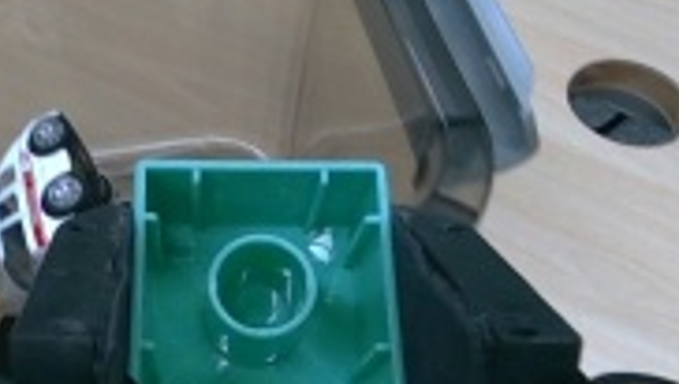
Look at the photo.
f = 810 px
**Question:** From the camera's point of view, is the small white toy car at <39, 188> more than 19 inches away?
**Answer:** no

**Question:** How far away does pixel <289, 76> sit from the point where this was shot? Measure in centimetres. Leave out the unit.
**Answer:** 29.4

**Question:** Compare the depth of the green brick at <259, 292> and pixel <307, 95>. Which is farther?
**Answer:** pixel <307, 95>

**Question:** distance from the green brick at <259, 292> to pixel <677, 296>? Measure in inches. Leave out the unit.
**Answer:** 9.5

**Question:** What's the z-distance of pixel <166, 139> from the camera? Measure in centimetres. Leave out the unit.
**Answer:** 33.2

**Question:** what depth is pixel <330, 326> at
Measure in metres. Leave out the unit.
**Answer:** 0.108

